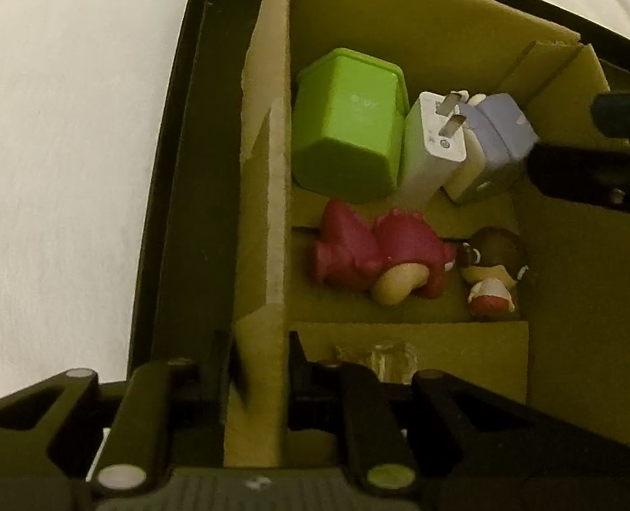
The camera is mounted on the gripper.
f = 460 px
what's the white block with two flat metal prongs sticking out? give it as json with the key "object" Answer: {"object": "plug adapter"}
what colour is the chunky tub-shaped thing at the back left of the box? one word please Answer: green
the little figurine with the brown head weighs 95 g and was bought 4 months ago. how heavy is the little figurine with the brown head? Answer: 95 g
What's the distance to the white charger at pixel [434, 145] from the camera position? Report lengths in cm. Round it. Answer: Somewhere near 18 centimetres.
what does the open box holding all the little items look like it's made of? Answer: brown cardboard
Report the point-to-point distance between the green plastic container at pixel [347, 130] and the small brown-headed figurine at pixel [492, 269]. Report lengths in cm. Round it. Answer: Roughly 10 centimetres in a straight line.
